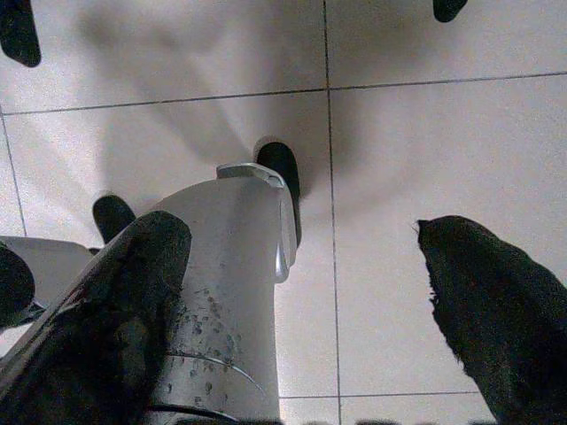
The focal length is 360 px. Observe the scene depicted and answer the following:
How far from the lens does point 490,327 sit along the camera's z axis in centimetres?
7.0

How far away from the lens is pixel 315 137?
21.69 inches

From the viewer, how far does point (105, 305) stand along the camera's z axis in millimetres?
61

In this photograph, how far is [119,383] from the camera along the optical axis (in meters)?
0.06

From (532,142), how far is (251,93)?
1.409ft

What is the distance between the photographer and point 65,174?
1.955ft

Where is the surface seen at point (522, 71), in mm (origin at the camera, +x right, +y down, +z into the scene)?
(351, -200, 519)

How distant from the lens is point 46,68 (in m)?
0.56

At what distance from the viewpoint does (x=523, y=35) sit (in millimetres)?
513

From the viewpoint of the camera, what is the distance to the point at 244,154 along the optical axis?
1.857 ft

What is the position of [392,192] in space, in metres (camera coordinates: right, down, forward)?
(0.174, -0.025, 0.562)

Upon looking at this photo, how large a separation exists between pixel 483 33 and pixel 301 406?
70.2cm

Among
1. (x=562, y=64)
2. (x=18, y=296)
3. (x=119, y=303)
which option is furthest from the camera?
(x=562, y=64)

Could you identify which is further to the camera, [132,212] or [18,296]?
[132,212]

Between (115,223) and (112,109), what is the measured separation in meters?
0.18

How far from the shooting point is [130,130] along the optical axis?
0.57 metres

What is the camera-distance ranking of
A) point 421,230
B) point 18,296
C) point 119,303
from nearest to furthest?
point 119,303, point 421,230, point 18,296

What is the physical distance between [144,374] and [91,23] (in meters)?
0.62

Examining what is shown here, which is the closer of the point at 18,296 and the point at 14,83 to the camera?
the point at 18,296

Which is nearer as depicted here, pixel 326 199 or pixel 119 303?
pixel 119 303

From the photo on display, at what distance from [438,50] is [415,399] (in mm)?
594

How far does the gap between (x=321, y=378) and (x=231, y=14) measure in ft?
2.08

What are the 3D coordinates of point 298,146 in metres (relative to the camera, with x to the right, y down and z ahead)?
(0.026, -0.096, 0.557)
